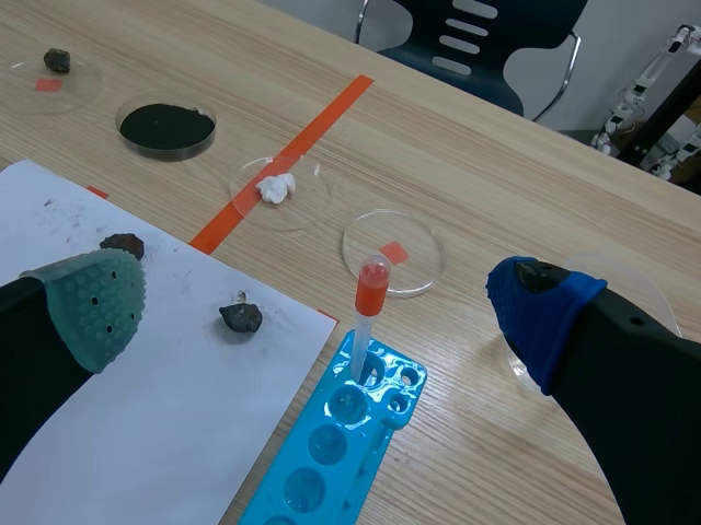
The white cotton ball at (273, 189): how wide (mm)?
Approx. 24 millimetres.

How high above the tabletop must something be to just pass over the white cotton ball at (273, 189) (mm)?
Approx. 16 millimetres.

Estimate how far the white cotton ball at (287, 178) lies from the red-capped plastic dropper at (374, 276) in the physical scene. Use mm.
Approx. 245 millimetres.

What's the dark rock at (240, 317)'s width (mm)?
Approx. 27 millimetres.

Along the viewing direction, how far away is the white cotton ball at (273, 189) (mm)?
Approx. 375 millimetres.

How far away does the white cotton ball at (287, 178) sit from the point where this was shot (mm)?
Approx. 385 millimetres.

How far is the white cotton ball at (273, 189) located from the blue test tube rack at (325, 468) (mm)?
Approx. 244 millimetres.

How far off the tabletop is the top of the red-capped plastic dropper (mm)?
Approx. 161 millimetres.

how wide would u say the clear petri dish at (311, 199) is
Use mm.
Approx. 90 millimetres.

